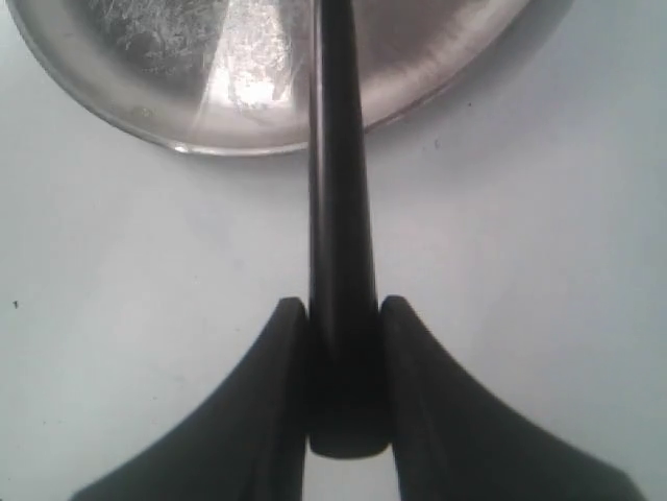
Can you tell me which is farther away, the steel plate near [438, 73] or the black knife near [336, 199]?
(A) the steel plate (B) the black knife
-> A
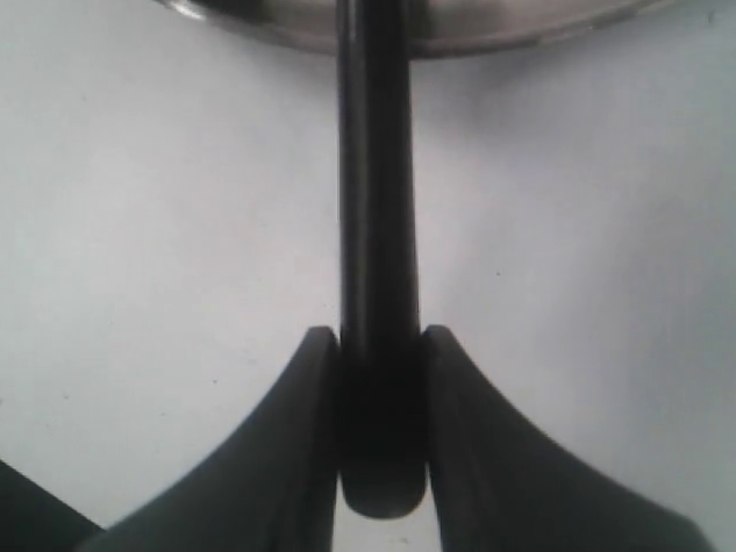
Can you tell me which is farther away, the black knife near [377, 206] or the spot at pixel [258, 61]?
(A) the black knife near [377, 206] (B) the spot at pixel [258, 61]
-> B
